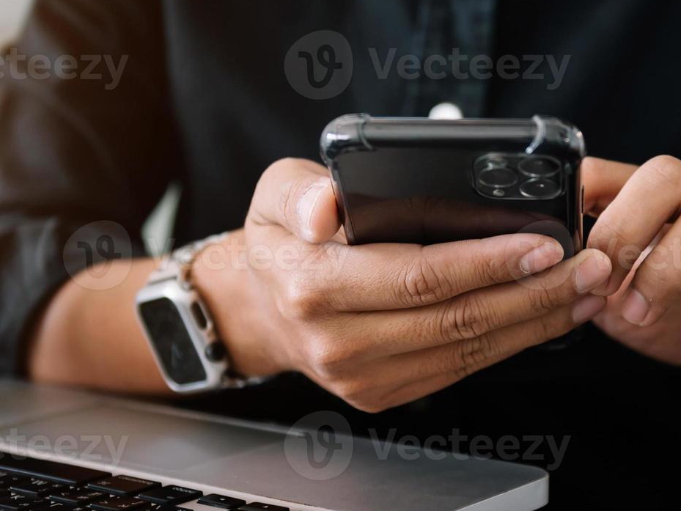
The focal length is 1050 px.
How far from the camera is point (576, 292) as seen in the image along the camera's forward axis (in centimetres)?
47

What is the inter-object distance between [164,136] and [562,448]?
2.00 feet

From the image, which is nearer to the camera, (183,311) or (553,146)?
(553,146)

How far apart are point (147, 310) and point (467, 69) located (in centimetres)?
36

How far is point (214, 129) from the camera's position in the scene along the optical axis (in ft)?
3.21

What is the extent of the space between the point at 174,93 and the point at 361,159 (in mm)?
632

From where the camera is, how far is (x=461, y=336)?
19.7 inches

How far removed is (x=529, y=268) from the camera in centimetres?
44

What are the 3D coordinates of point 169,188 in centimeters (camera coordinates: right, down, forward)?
(-17, -7, 112)

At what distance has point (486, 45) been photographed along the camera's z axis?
868 millimetres

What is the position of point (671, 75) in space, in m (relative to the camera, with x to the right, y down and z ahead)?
(0.28, -0.15, 0.86)

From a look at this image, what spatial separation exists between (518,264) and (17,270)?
502mm

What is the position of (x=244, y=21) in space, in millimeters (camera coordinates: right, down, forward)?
(-86, -212, 966)

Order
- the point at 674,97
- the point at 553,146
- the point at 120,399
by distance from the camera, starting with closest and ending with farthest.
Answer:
1. the point at 553,146
2. the point at 120,399
3. the point at 674,97

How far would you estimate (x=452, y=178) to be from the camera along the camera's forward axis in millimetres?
415

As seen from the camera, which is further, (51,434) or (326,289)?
(51,434)

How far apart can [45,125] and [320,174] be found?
52cm

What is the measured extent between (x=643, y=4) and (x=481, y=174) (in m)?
0.52

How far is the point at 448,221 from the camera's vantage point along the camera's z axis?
45 centimetres

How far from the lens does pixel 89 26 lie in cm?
100

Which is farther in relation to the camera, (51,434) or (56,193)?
(56,193)

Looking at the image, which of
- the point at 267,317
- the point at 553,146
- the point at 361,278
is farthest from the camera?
the point at 267,317

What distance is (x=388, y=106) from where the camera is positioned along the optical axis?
3.04 feet
